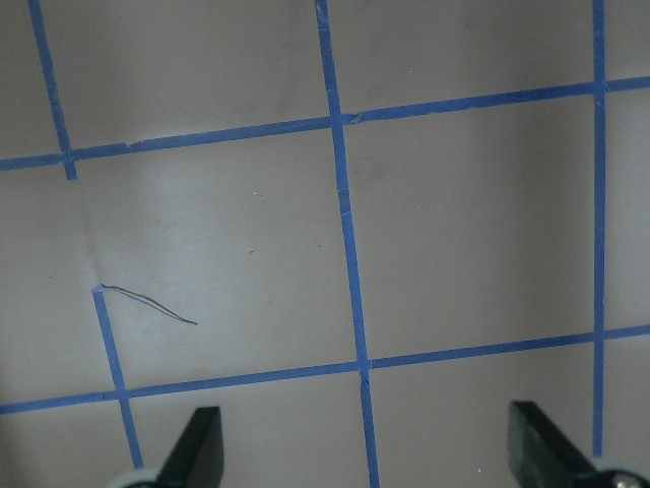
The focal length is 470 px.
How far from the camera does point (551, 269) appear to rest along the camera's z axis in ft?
1.501

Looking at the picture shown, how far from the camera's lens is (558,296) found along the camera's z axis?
1.520 ft

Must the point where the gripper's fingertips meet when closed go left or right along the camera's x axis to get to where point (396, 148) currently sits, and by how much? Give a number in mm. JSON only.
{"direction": "right", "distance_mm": 49}

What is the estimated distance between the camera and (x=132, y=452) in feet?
1.611

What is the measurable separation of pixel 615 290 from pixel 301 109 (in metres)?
0.353

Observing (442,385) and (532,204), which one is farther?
(442,385)

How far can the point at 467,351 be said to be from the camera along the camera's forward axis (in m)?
0.474

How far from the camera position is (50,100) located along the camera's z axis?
415mm

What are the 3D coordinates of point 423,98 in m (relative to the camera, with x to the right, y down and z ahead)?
(0.082, -0.128, 0.421)

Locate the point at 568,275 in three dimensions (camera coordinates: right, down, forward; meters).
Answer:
(0.232, 0.033, 0.459)

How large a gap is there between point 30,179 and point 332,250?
11.24 inches

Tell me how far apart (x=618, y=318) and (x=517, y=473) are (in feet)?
1.328

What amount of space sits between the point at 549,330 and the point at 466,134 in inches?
8.45

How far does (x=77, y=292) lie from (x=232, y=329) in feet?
0.500

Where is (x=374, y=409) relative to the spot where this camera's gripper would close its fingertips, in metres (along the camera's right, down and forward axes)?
(0.034, 0.114, 0.326)

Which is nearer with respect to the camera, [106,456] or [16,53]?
[16,53]

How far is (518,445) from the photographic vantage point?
0.137 meters

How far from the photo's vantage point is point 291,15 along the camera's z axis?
1.329ft

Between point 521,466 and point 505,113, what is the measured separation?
357mm

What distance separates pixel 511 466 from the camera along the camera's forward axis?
0.474ft

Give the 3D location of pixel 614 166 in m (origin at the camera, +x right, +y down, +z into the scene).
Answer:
(0.265, -0.070, 0.437)

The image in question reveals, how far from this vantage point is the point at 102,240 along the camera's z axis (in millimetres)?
443

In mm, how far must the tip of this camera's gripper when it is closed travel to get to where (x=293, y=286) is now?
301

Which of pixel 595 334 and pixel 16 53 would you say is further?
pixel 595 334

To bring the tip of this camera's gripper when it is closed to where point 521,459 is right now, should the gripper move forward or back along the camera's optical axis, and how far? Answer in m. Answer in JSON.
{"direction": "back", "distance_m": 0.024}
